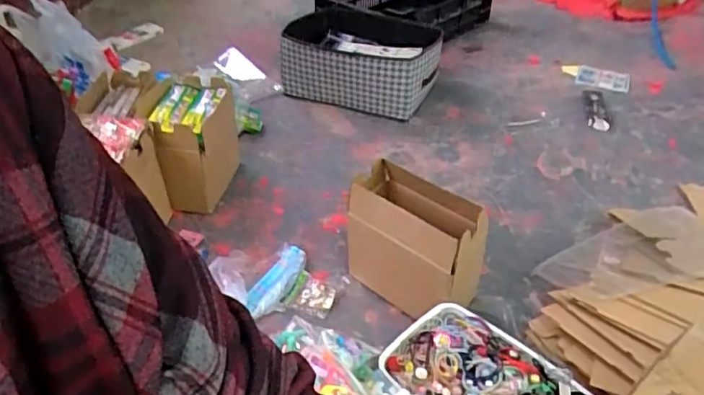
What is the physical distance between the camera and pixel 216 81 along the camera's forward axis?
4.480 feet

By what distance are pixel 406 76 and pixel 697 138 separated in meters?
0.766

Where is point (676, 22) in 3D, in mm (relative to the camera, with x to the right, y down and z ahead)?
(1140, -615, 1965)

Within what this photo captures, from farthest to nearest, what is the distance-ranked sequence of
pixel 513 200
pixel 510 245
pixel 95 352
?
pixel 513 200, pixel 510 245, pixel 95 352

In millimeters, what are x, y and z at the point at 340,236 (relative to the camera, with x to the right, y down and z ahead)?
(-26, 83, 1206)

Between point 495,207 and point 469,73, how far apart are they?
66.8cm

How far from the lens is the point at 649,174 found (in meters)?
1.348

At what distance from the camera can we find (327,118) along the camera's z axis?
1.689 meters

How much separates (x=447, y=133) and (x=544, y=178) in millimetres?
276

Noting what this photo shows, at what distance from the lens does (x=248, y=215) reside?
1.296 metres

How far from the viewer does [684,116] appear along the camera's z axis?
4.937ft

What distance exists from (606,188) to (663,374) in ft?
2.205

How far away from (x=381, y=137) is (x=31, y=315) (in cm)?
134.0

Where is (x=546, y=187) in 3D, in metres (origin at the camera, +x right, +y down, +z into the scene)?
(0.457, -0.025, 1.314)

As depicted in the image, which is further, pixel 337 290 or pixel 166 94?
pixel 166 94

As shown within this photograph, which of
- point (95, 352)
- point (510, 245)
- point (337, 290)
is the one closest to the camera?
point (95, 352)

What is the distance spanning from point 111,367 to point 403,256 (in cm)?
77.9

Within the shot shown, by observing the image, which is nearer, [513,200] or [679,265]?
[679,265]

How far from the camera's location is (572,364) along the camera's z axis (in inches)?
34.58

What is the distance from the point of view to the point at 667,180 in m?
1.326

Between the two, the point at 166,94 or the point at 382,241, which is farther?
the point at 166,94

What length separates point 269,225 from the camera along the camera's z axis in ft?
4.118

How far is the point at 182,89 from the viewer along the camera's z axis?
4.502ft
